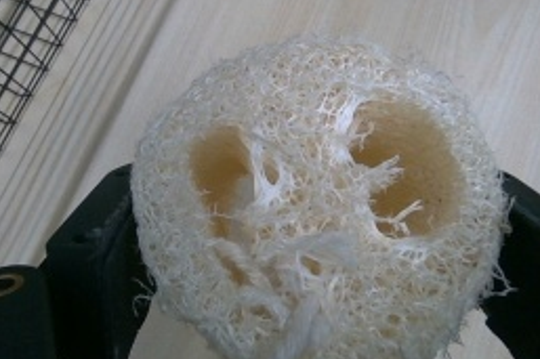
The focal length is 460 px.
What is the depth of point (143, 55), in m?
0.206
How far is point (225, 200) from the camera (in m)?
0.063
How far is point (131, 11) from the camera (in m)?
0.211
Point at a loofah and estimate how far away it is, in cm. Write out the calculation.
Position in the image: (314, 225)
Endpoints: (159, 301), (484, 138)
Size in the image = √((484 - 159)² + (301 - 138)²) = 364 px
Physical size ≈ 5.0 cm
Depth = focal length × physical size / size in the image = 460 × 5.0 / 364 = 6.3 cm
